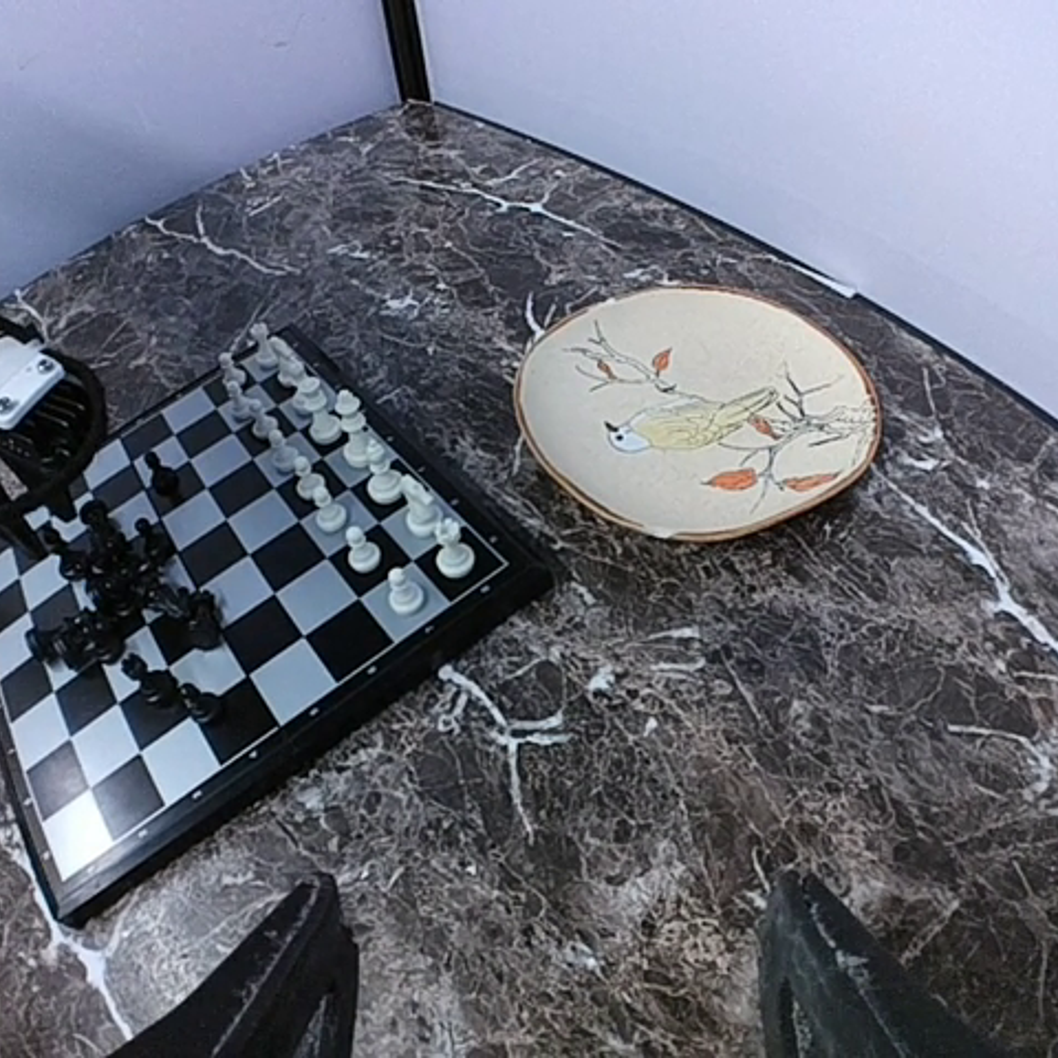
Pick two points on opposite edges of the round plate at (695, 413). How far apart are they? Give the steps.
True size: about 19.7 cm
Edges: (519, 413), (878, 413)
Size in the image = 878 - 519 = 359 px
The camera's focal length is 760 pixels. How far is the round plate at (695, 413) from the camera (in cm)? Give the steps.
Depth = focal length * true size / size in the image = 760 * 19.7 / 359 = 41.7 cm
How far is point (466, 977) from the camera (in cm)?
25.3
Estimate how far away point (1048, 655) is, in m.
0.313
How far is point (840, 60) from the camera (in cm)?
41.5
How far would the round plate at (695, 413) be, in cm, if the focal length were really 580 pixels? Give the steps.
Depth = focal length * true size / size in the image = 580 * 19.7 / 359 = 31.8 cm
